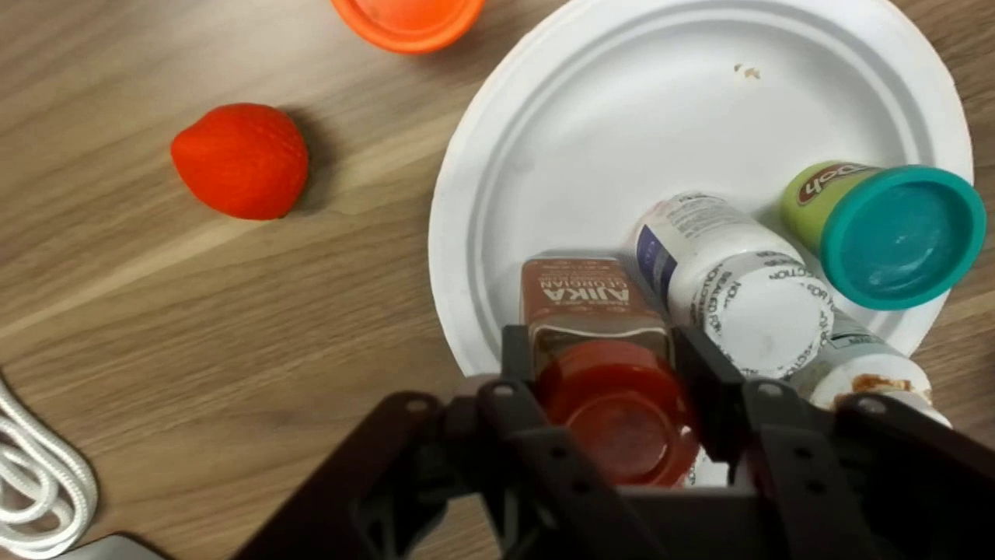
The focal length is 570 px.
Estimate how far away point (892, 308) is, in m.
0.202
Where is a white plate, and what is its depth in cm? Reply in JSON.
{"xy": [621, 139], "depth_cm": 23.5}
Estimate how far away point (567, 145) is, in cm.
23.5
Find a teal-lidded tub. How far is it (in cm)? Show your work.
Pixel: (902, 232)
Edges: (877, 311), (885, 168)
Size in the image = sqrt((885 - 877)^2 + (311 - 168)^2) = 143 px
Real size: about 5.0 cm
Depth = focal length * real size / size in the image = 570 * 5.0 / 143 = 19.9 cm
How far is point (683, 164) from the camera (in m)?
0.239
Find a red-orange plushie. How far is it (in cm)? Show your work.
Pixel: (242, 161)
Edges: (236, 217), (242, 103)
Size in the image = sqrt((242 - 236)^2 + (217 - 103)^2) = 114 px
Real size: about 4.1 cm
Depth = focal length * real size / size in the image = 570 * 4.1 / 114 = 20.5 cm
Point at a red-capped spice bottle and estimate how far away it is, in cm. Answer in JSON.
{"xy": [583, 291], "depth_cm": 19.0}
